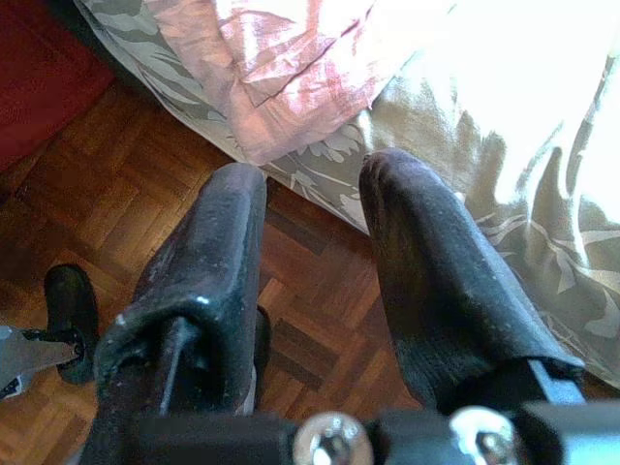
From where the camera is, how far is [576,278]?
33.5 cm

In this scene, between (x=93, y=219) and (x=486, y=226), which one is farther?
(x=93, y=219)

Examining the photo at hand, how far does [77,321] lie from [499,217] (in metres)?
0.638

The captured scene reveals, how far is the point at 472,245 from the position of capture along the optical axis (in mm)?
61

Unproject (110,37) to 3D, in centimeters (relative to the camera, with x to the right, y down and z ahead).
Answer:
(-20.1, -19.6, 39.6)

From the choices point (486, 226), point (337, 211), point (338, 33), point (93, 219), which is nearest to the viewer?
point (338, 33)

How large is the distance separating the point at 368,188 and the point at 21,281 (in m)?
0.775

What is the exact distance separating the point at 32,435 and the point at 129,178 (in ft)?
1.521

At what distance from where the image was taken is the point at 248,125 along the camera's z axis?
12.66 inches

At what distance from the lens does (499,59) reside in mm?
281

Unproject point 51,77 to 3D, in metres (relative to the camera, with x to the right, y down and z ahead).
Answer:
(-0.384, -0.227, 0.582)

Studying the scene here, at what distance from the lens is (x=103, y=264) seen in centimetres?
67.4

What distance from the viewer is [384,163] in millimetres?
85

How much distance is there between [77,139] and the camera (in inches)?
26.86

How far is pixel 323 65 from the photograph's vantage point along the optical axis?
275 millimetres

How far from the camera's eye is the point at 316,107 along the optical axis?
11.46 inches

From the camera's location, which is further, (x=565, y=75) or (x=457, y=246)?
(x=565, y=75)

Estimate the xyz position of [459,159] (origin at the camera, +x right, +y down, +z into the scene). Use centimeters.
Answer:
(12.0, -5.4, 30.1)

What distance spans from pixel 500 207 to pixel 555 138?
2.53 inches

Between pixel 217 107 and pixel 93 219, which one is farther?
pixel 93 219

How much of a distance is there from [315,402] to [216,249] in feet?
2.304

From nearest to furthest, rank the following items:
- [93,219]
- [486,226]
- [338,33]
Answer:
[338,33], [486,226], [93,219]

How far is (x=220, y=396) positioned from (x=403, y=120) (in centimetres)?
26.9
